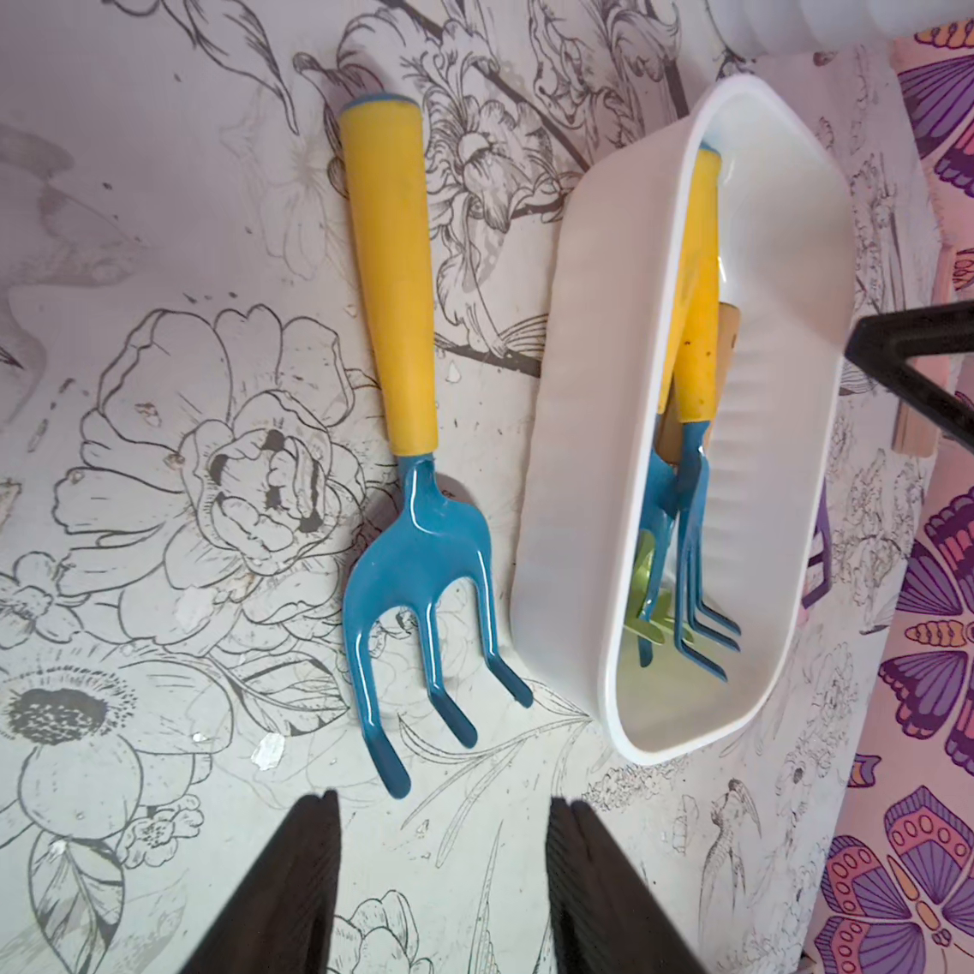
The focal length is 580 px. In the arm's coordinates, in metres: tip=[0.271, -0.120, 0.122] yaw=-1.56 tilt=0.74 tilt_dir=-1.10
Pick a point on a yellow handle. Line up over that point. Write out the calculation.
Yellow handle: at (380, 122)
Where the gripper would land: (219, 626)
Gap right in the image ~ 0.047 m
Gap up in the image ~ 0.141 m
Image right, in the arm's axes = (cos(yaw), sin(yaw)) = (cos(-1.56), sin(-1.56)) = (0.011, -1.000)
Image up, in the arm's axes = (-sin(yaw), cos(yaw)) = (1.000, 0.011)
Move = gap right * image right + gap up * image up = 0.047 * (0.011, -1.000) + 0.141 * (1.000, 0.011) = (0.142, -0.045) m
Goal = tip + move = (0.271, -0.120) + (0.142, -0.045) = (0.413, -0.165) m
Distance to move = sqrt(0.142**2 + (-0.045)**2) = 0.149 m
Lined up already (within 0.02 m)? 0.149 >= 0.02, so no
